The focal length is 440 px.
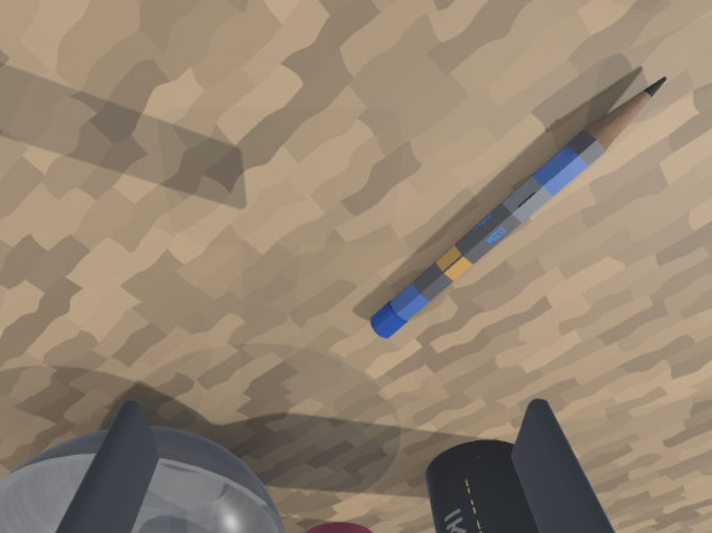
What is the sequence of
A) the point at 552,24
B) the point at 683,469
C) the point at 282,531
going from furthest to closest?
the point at 683,469
the point at 282,531
the point at 552,24

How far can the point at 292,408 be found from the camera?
0.21 meters

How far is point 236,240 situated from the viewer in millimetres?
154

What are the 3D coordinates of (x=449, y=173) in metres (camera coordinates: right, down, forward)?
(0.031, -0.031, 0.145)

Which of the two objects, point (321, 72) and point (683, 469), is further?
point (683, 469)

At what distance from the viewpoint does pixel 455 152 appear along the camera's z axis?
0.463 ft

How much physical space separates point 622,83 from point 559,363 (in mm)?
119

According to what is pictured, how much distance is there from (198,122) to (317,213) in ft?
0.16

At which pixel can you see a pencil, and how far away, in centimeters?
(510, 213), 14.4 centimeters

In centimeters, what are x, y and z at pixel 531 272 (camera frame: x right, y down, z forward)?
(6.7, 0.2, 17.0)

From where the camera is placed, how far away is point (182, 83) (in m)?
0.12

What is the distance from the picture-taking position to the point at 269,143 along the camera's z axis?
0.445ft

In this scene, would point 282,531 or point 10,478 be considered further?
point 282,531

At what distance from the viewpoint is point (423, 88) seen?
0.13 m

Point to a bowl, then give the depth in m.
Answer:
[171, 517], 0.241 m

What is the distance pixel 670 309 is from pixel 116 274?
0.721ft

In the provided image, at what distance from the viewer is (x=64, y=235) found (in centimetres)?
14.9

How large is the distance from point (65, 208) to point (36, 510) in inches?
6.21

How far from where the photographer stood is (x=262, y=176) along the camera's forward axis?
0.464ft
